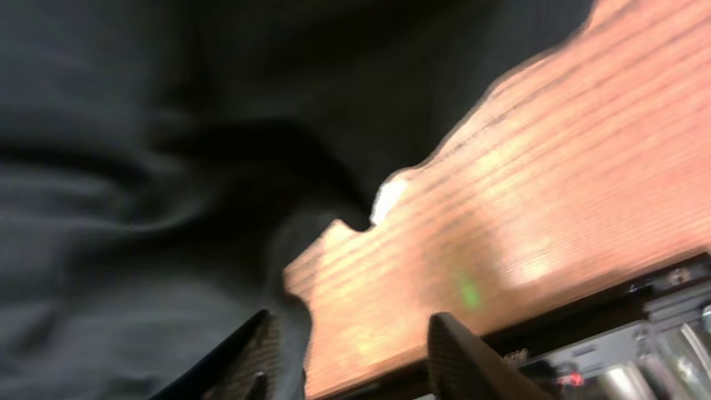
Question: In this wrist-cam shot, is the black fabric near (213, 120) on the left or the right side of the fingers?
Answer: The black fabric near (213, 120)? left.

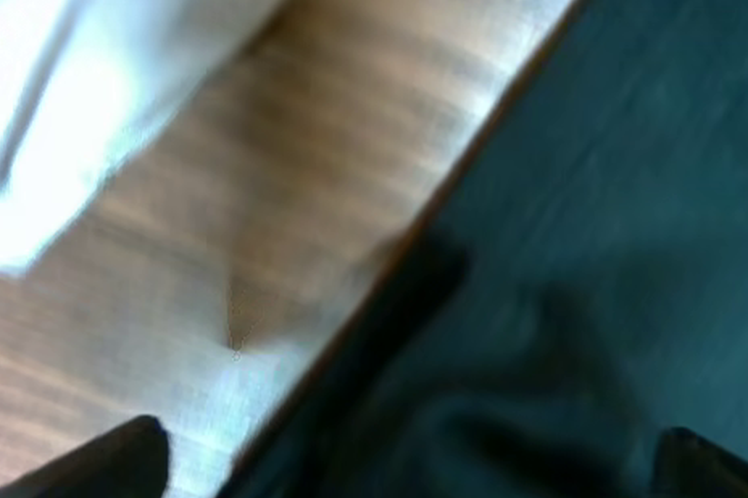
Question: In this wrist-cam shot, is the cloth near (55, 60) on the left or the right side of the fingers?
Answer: The cloth near (55, 60)? left.

